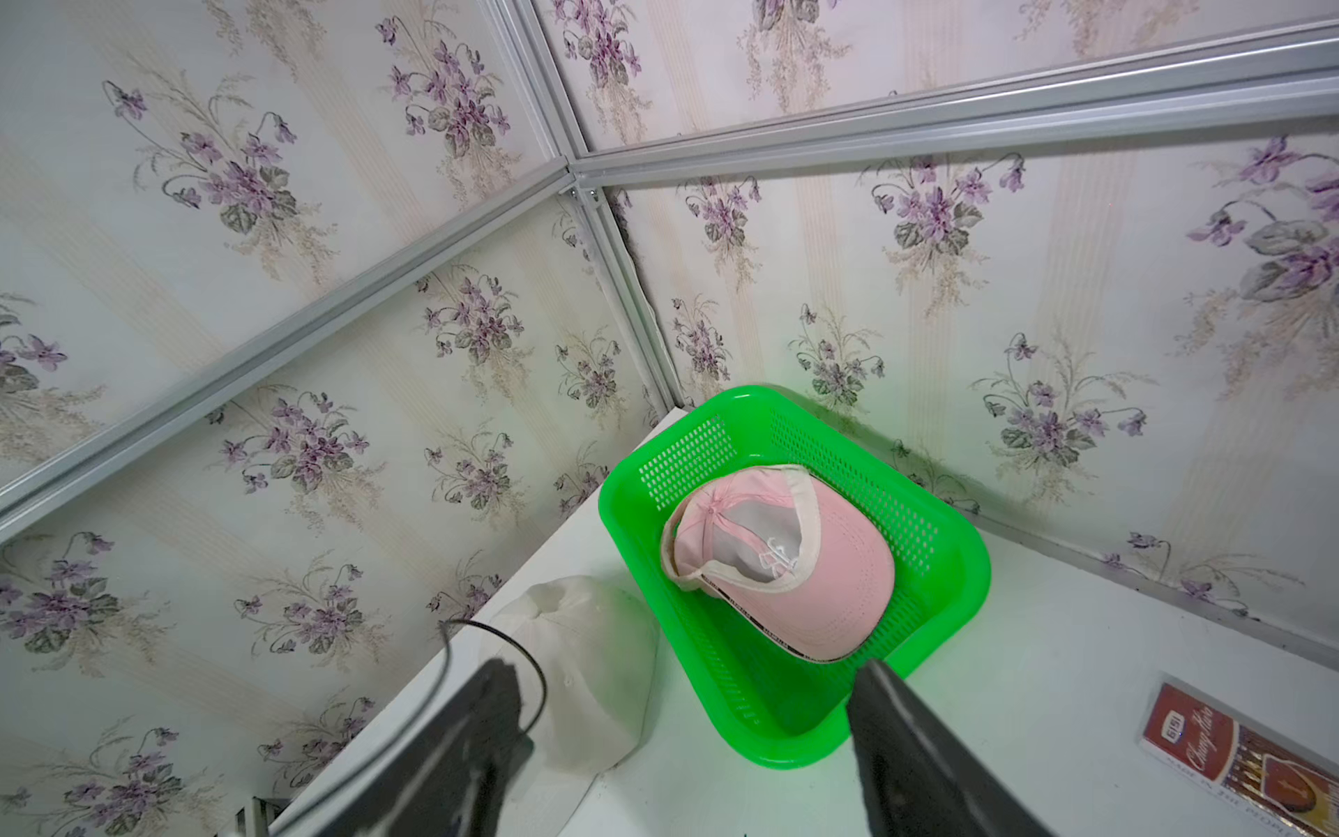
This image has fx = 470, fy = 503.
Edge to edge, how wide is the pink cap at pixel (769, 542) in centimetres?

Probably around 16.8 centimeters.

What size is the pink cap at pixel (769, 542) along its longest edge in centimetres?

around 24.6 centimeters

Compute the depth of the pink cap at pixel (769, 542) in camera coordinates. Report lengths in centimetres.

54.4 centimeters or so.

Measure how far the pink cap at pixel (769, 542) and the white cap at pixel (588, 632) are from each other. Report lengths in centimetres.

The distance is about 22.4 centimeters.

